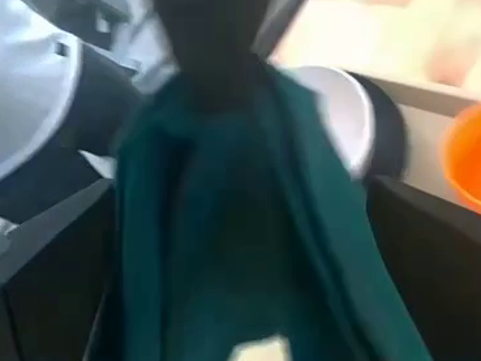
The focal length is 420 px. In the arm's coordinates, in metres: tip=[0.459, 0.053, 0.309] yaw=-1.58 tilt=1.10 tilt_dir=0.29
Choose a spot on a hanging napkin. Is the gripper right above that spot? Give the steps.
Hanging napkin: at (231, 222)
Where the gripper would land: (243, 200)
Gap right in the picture ≈ -0.004 m
Gap up in the picture ≈ -0.005 m
Picture right, in the arm's axes = (cos(yaw), sin(yaw)) = (cos(-1.58), sin(-1.58)) = (-0.009, -1.000)
Picture up, in the arm's axes = (-sin(yaw), cos(yaw)) = (1.000, -0.009)
Move = gap right × picture right + gap up × picture up = -0.004 × (-0.009, -1.000) + (-0.005) × (1.000, -0.009) = (-0.005, 0.004) m
New position = tip + move = (0.459, 0.053) + (-0.005, 0.004) = (0.454, 0.057) m
Distance to move = √((-0.005)² + 0.004²) = 0.006 m
Lined up (within 0.02 m)? 0.006 < 0.02, so yes
